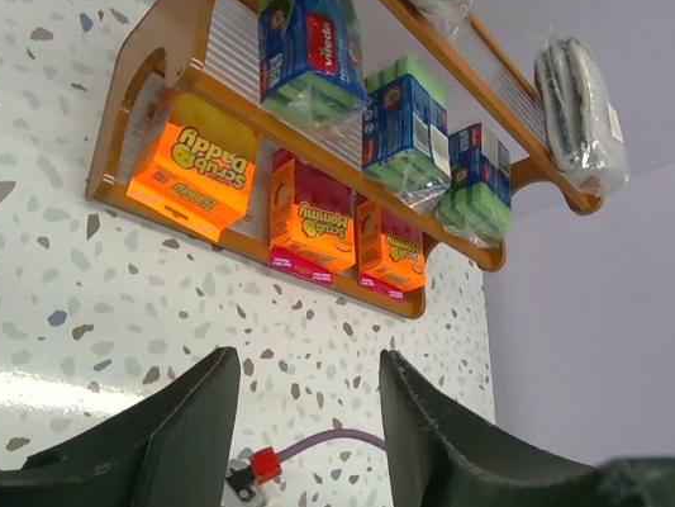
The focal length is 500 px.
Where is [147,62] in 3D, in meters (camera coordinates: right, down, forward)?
(-0.167, -0.168, 0.439)

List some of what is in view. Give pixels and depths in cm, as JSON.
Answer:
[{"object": "orange-brown wooden three-tier shelf", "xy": [124, 108], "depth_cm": 45.6}]

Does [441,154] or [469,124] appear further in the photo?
[469,124]

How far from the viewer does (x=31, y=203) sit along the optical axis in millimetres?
413

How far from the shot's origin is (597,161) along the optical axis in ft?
1.66

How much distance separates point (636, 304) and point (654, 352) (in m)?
0.09

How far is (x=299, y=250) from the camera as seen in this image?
22.42 inches

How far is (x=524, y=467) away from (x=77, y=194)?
1.536 feet

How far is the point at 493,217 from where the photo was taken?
0.59 metres

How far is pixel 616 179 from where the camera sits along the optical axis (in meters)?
0.53

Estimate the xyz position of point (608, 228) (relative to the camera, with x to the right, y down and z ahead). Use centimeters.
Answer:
(49.8, -4.5, 90.7)

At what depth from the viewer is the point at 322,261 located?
599mm

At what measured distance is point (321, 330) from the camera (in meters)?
0.62

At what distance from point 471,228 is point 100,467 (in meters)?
0.56

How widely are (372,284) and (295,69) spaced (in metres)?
0.36

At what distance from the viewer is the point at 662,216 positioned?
851 millimetres

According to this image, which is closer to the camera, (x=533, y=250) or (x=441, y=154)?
(x=441, y=154)

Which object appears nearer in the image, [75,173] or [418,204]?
[75,173]
